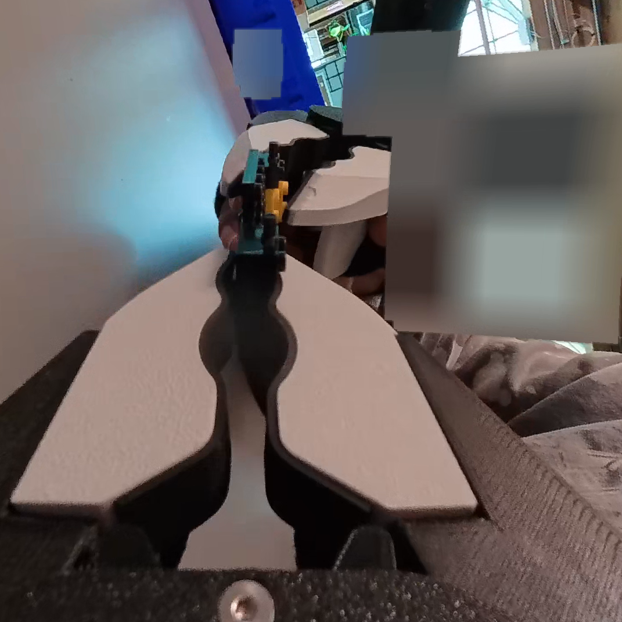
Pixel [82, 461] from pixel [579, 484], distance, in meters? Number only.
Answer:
0.329
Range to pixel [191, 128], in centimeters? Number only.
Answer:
33.3
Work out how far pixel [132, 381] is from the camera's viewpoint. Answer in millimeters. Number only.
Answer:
79
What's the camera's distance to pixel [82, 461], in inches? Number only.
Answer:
2.6
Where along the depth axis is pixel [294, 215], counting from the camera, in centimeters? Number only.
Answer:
16.1
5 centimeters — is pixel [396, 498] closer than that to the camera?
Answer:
No.
